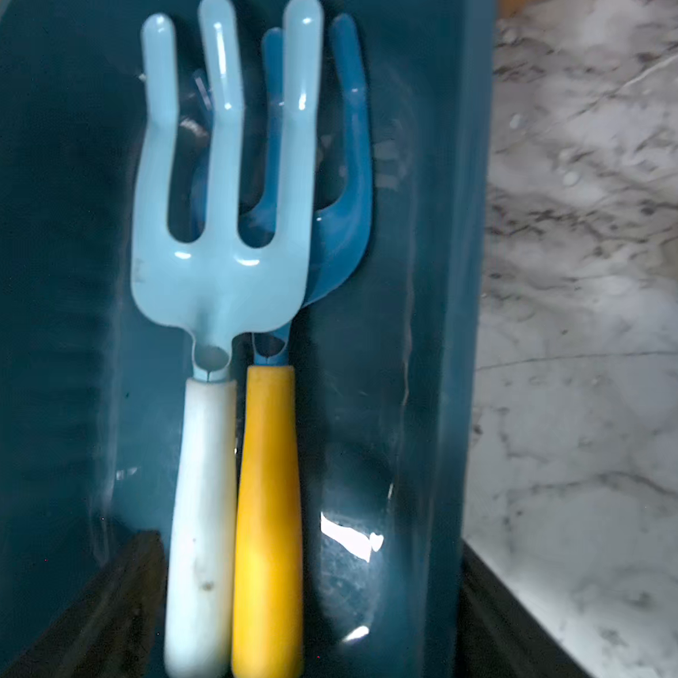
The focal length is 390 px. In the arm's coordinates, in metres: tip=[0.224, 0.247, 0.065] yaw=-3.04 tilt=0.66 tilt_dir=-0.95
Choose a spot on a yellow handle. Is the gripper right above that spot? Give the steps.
Yellow handle: at (266, 656)
Spot straight below the gripper: (340, 500)
Gap right in the image ≈ -0.012 m
Gap up in the image ≈ -0.030 m
Image right, in the arm's axes = (cos(yaw), sin(yaw)) = (cos(-3.04), sin(-3.04)) = (-0.995, -0.101)
Image up, in the arm's axes = (-sin(yaw), cos(yaw)) = (0.101, -0.995)
Move = gap right × image right + gap up × image up = -0.012 × (-0.995, -0.101) + (-0.030) × (0.101, -0.995) = (0.009, 0.031) m
Target = tip + move = (0.224, 0.247) + (0.009, 0.031) = (0.233, 0.278) m
Length of the move = √(0.009² + 0.031²) = 0.032 m
Lined up (within 0.02 m)? 0.032 ≥ 0.02, so no
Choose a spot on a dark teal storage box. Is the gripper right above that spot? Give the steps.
Dark teal storage box: at (63, 375)
Spot straight below the gripper: (340, 500)
Gap right in the image ≈ -0.104 m
Gap up in the image ≈ 0.041 m
Image right, in the arm's axes = (cos(yaw), sin(yaw)) = (cos(-3.04), sin(-3.04)) = (-0.995, -0.101)
Image up, in the arm's axes = (-sin(yaw), cos(yaw)) = (0.101, -0.995)
Move = gap right × image right + gap up × image up = -0.104 × (-0.995, -0.101) + 0.041 × (0.101, -0.995) = (0.108, -0.030) m
Target = tip + move = (0.224, 0.247) + (0.108, -0.030) = (0.332, 0.217) m
Length of the move = √(0.108² + (-0.030)²) = 0.112 m
Lined up (within 0.02 m)? 0.112 ≥ 0.02, so no
